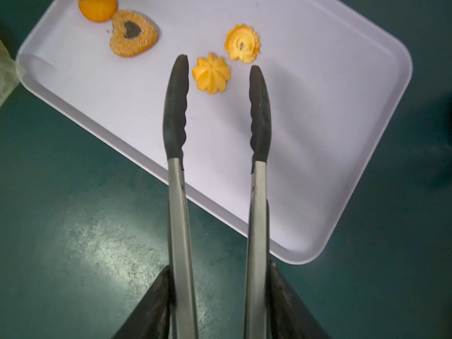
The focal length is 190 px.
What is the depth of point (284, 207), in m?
0.220
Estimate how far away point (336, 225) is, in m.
0.217
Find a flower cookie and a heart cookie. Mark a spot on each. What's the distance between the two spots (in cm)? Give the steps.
Flower cookie: at (211, 75), depth: about 22.1 cm
Heart cookie: at (133, 37), depth: about 22.8 cm
Gap in the image plane: about 10.3 cm
Depth gap = 22.8 - 22.1 = 0.7 cm
Total distance = sqrt(gap in the image plane^2 + depth gap^2) = sqrt(10.3^2 + 0.7^2) = 10.3 cm
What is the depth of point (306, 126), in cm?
23.0
